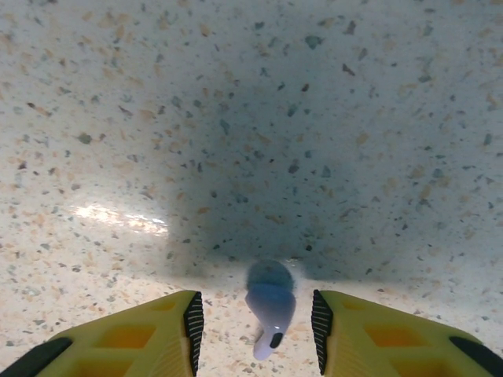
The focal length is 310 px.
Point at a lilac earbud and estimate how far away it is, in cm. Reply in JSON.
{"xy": [271, 302], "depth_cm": 9.7}
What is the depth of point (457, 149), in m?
0.09
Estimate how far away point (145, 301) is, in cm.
10.9
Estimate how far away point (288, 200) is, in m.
0.10
